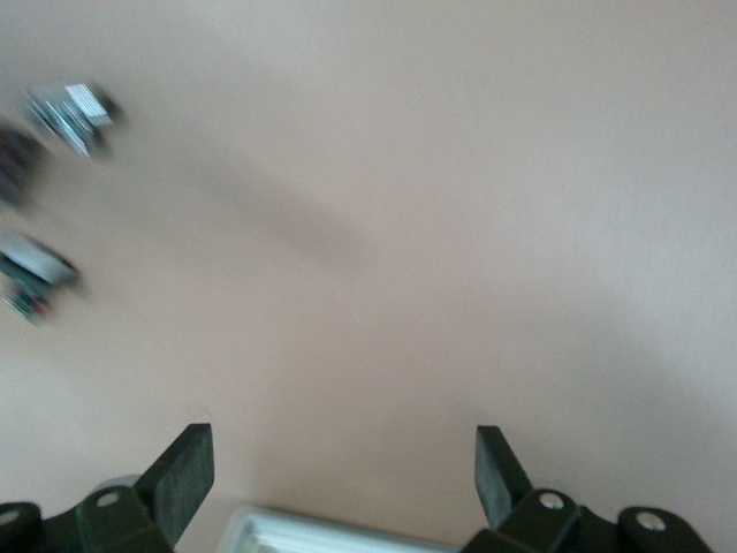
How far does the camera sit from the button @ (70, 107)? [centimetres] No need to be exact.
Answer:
32 centimetres
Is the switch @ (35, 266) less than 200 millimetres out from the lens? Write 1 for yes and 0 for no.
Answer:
0
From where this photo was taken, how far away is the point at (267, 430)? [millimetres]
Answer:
403 millimetres
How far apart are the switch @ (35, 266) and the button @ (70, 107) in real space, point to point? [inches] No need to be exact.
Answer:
5 inches
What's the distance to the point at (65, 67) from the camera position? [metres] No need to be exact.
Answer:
0.33 metres
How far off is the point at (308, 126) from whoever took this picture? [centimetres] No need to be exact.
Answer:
33 centimetres
